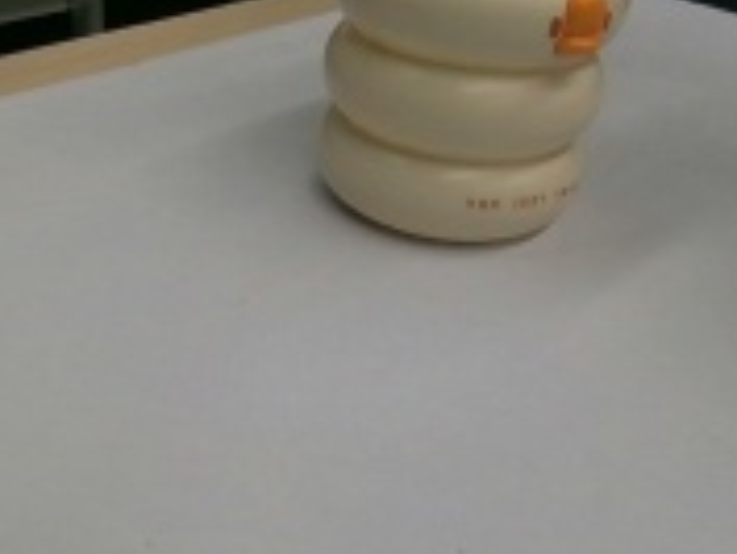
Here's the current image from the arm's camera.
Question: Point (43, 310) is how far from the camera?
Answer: 27.6 cm

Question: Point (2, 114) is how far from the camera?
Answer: 39.3 cm

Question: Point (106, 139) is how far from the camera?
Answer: 38.4 cm

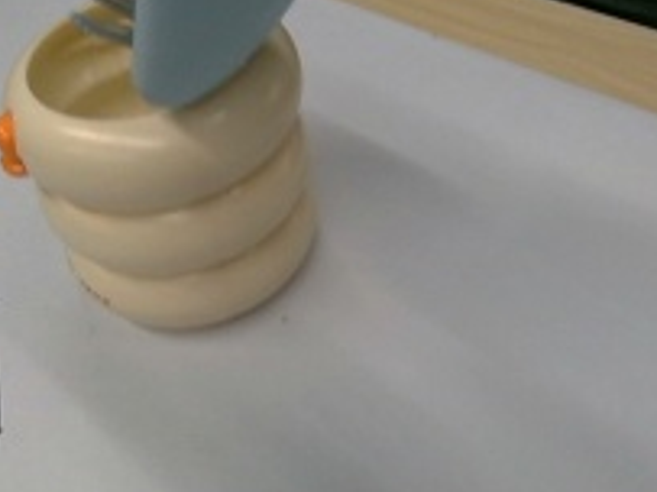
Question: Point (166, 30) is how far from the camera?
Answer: 15.8 cm

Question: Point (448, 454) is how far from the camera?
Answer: 23.5 cm

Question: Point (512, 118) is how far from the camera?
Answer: 34.3 cm

